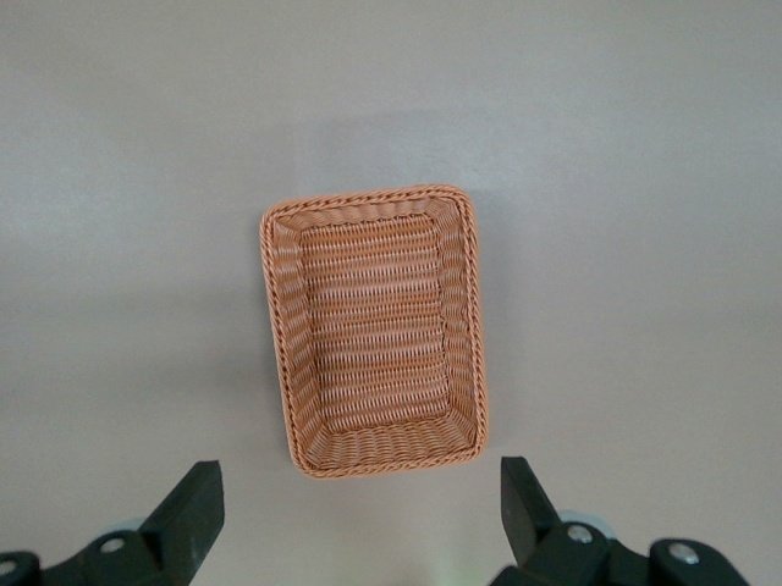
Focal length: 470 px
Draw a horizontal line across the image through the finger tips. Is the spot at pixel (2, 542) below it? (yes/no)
yes
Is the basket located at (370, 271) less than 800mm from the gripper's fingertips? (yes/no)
yes
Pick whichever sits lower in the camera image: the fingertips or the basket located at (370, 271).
the fingertips
